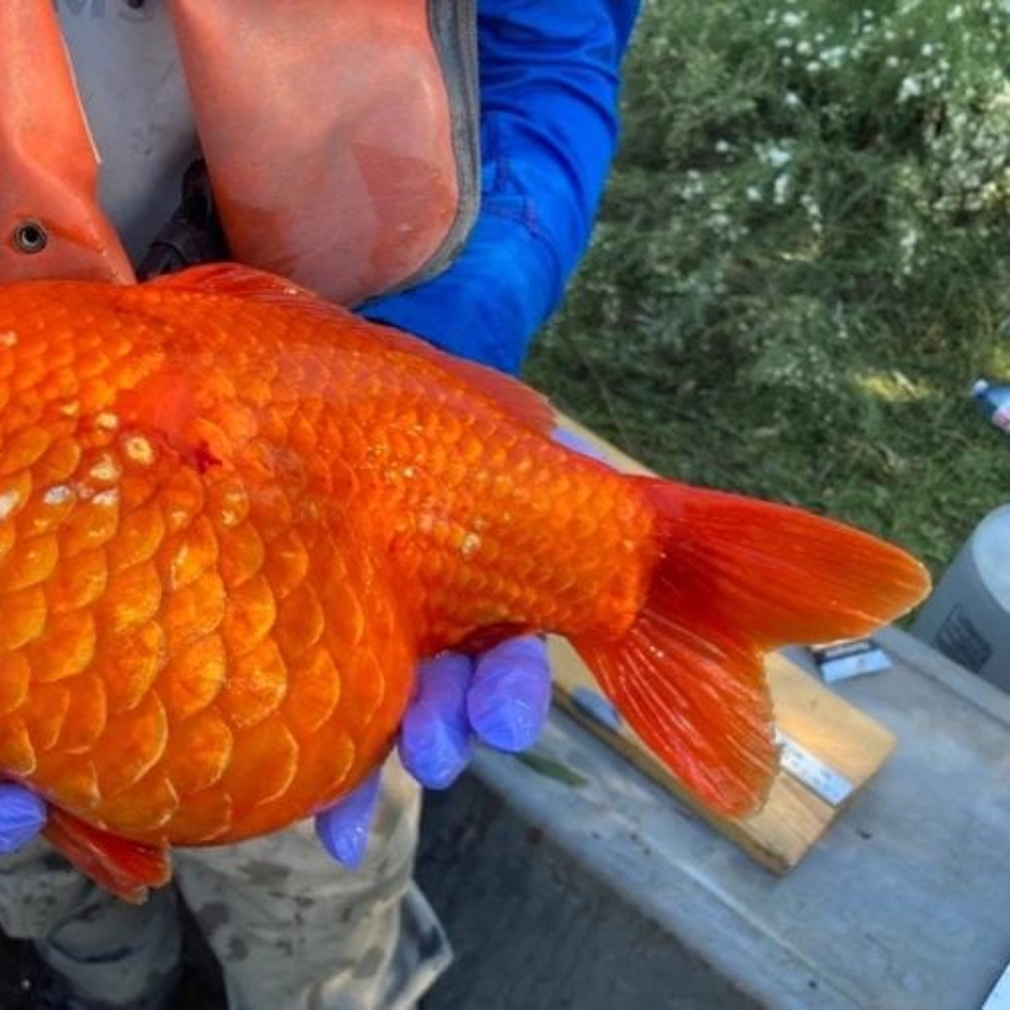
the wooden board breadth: 77 millimeters.
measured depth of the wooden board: 981 millimeters.
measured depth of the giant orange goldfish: 631 millimeters.
